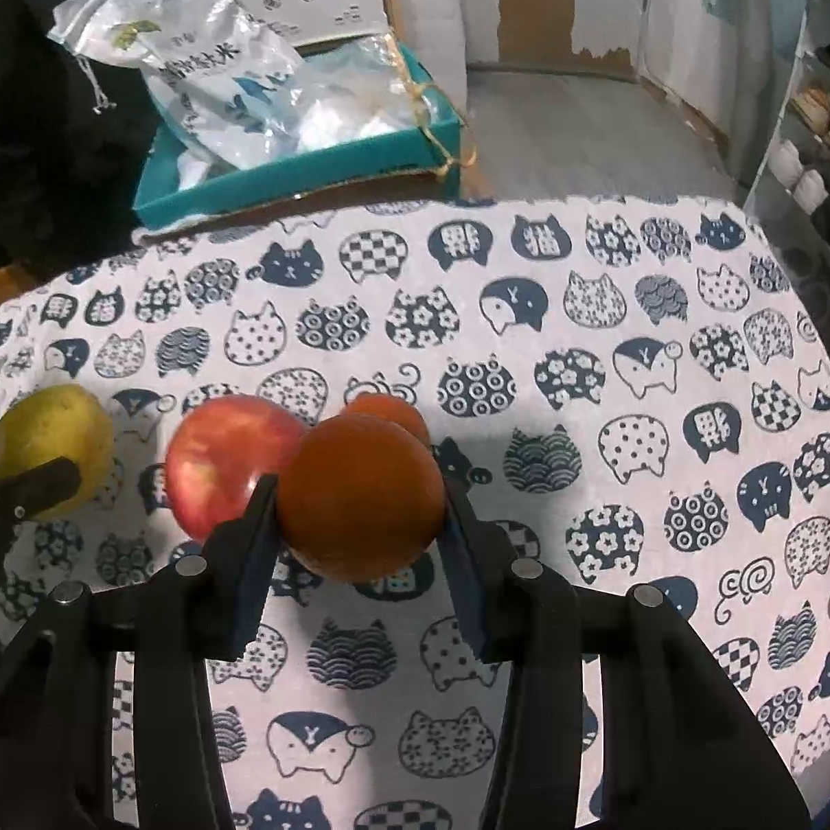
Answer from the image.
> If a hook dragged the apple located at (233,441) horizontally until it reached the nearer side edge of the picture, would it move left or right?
left
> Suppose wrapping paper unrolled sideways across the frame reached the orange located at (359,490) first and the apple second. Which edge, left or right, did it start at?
right
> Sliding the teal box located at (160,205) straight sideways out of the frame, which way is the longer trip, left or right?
right
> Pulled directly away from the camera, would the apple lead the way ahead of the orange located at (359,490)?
yes
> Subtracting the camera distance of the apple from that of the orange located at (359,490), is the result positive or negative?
negative
